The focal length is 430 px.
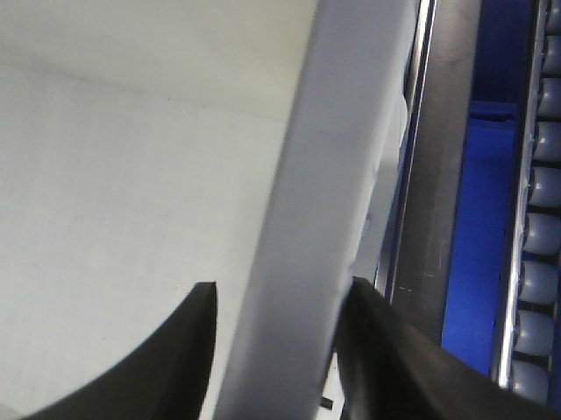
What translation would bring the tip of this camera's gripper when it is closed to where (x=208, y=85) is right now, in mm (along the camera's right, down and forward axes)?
(-46, -98, 150)

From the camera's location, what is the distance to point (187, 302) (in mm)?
103

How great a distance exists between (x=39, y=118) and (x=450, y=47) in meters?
0.330

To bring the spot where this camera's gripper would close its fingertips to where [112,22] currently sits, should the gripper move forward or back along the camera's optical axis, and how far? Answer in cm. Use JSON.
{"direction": "forward", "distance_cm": 8.7}

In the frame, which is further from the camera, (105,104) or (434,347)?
(105,104)

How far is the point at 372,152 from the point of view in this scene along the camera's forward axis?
8.8 centimetres

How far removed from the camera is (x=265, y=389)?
84mm

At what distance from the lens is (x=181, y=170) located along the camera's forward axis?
325mm

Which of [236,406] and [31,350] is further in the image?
[31,350]

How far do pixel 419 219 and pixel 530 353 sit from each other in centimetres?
11.5

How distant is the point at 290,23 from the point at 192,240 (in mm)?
193

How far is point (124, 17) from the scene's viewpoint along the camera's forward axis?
19.7 cm

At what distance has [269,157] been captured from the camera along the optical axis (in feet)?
1.022

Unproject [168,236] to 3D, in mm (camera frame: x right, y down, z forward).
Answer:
(-81, 30, 313)

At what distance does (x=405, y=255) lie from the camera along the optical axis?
295mm

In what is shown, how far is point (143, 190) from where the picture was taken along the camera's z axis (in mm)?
328

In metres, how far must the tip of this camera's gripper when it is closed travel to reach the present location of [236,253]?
0.197

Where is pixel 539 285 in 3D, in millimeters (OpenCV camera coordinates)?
(175, 62, 300)

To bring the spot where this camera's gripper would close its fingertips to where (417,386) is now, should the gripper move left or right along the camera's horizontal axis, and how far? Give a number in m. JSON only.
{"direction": "right", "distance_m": 0.021}

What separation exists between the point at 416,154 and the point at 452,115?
0.039 meters

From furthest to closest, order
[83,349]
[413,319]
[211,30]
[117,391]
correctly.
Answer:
[83,349] → [413,319] → [211,30] → [117,391]

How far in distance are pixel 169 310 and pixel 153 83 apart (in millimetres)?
152

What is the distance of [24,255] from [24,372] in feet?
0.296

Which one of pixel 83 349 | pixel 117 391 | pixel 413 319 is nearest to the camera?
pixel 117 391

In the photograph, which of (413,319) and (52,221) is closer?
(413,319)

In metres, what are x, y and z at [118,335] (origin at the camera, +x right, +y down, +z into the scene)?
(-0.116, 0.100, 0.313)

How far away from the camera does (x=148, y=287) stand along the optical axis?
1.059ft
